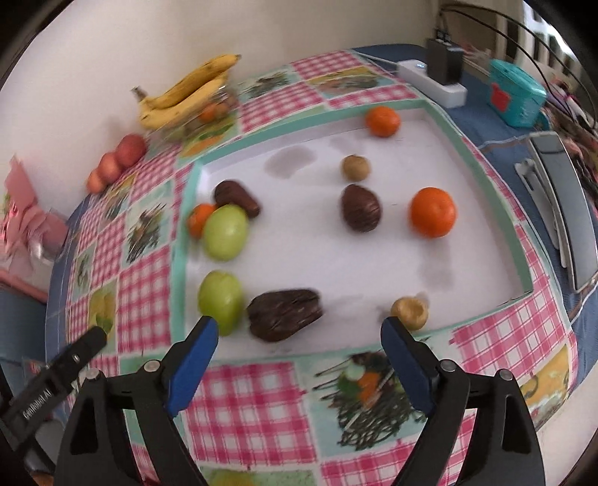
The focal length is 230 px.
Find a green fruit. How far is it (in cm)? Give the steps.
Position in the image: (225, 230)
Opposite edges: (220, 260), (230, 204)
Span in the image = √((230 − 220)² + (260 − 204)²) = 57 px
Real span ≈ 4.9 cm
Depth = focal length × real span ÷ span in the image = 230 × 4.9 ÷ 57 = 19.8 cm
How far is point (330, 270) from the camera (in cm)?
17.8
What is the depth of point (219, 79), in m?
0.290
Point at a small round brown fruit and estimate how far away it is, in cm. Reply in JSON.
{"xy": [355, 168], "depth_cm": 18.3}
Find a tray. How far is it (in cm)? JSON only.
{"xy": [472, 272], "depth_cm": 14.3}
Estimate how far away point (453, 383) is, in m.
0.057
